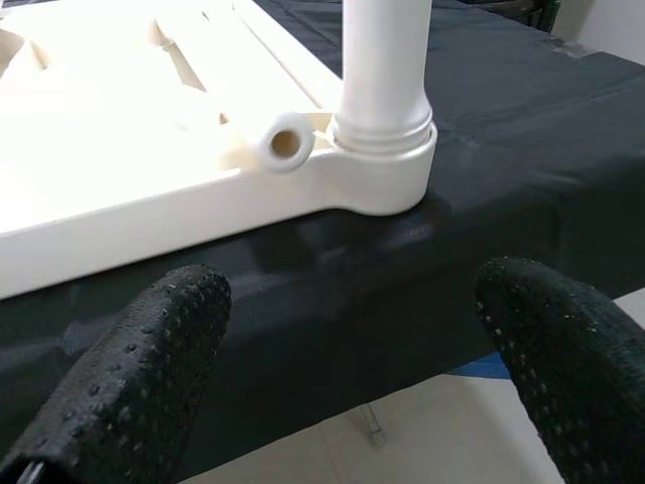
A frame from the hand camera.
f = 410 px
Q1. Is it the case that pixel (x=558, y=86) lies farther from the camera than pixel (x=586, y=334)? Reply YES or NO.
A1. YES

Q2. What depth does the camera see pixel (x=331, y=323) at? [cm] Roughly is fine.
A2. 20 cm

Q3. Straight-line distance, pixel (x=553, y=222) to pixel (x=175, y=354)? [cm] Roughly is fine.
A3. 21 cm

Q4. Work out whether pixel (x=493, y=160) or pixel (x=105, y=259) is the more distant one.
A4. pixel (x=493, y=160)

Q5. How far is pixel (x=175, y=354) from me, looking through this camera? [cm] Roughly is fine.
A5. 7 cm

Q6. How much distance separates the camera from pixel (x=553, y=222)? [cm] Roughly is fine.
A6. 22 cm

